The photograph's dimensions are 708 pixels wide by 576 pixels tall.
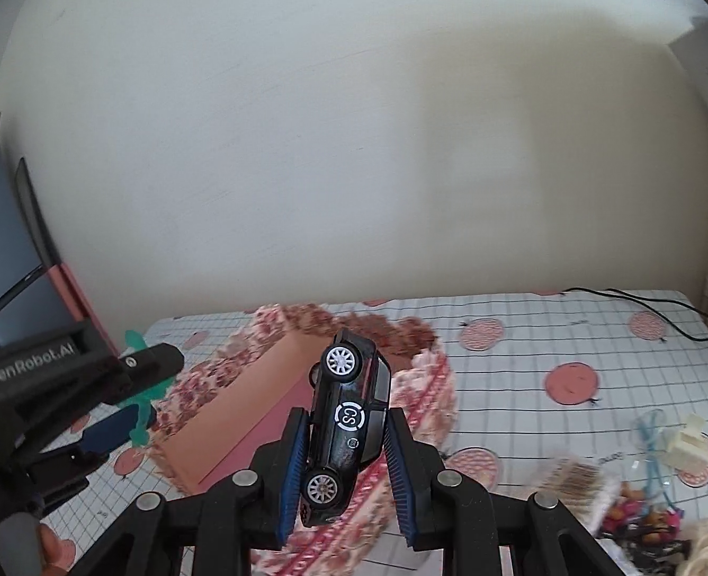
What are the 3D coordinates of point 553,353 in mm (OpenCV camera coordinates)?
(249, 73, 345)

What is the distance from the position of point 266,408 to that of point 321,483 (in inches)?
13.24

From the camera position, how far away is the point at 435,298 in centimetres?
53.0

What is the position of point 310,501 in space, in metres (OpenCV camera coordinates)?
(-0.013, 0.067, 0.086)

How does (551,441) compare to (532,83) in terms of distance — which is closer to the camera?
(551,441)

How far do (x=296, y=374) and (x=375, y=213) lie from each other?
0.981 ft

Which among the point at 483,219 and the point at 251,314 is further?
the point at 251,314

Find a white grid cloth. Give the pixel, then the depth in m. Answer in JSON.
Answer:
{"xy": [575, 339], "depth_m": 0.349}

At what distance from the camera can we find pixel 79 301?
3.987 ft

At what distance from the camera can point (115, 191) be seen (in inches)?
30.36

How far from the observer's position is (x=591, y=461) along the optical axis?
20.9 centimetres

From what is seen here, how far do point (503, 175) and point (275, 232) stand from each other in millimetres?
443

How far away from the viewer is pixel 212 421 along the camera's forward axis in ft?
1.088

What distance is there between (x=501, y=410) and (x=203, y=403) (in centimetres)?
33.0

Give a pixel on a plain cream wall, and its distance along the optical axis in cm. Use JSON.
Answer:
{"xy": [337, 143], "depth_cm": 51.3}

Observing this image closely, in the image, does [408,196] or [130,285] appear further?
[130,285]

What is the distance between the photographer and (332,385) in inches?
4.17

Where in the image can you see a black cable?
(655, 307)

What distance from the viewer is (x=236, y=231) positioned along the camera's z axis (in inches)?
26.87

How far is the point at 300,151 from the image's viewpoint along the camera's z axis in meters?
0.543
